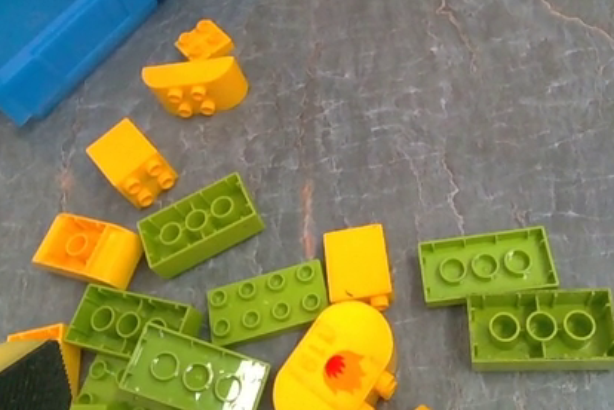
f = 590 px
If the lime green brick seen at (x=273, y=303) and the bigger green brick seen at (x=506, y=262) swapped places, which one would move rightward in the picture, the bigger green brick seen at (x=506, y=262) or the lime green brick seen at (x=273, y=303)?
the lime green brick
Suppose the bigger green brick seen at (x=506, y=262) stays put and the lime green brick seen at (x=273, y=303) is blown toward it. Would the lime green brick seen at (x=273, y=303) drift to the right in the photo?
yes
